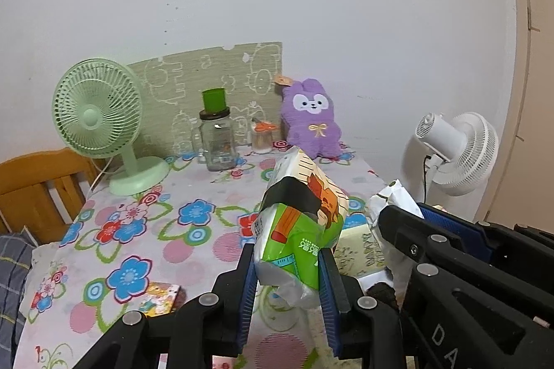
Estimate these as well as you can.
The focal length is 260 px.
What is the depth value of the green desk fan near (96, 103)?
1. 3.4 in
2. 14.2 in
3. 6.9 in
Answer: 2
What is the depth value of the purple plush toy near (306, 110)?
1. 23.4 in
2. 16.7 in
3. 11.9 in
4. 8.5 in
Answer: 1
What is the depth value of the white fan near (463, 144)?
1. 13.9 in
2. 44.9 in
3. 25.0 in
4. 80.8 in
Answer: 3
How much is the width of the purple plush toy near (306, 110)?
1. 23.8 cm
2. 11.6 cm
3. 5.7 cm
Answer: 2
